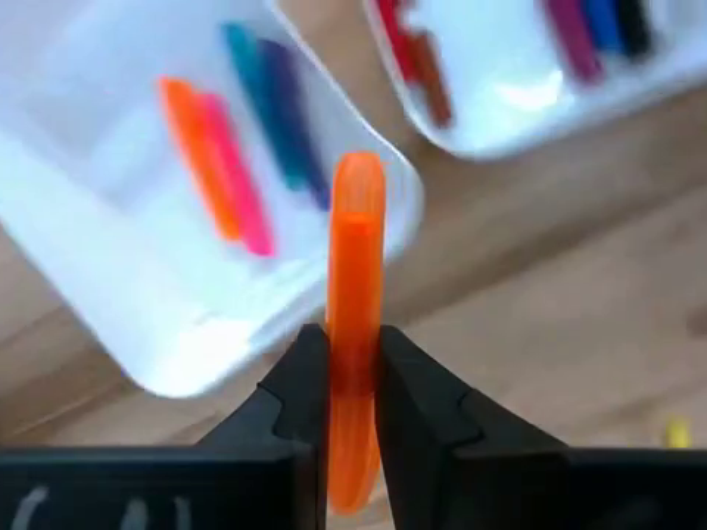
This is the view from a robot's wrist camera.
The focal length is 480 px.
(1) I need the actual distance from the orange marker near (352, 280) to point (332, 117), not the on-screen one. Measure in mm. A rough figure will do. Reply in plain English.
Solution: Best guess: 172 millimetres.
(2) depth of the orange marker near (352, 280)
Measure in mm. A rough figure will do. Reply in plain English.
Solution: The orange marker near (352, 280) sits about 90 millimetres away.
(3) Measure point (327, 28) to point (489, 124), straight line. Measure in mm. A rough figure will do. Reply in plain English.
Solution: Close to 93 millimetres.
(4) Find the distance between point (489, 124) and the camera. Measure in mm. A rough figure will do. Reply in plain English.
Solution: Estimated at 240 millimetres.
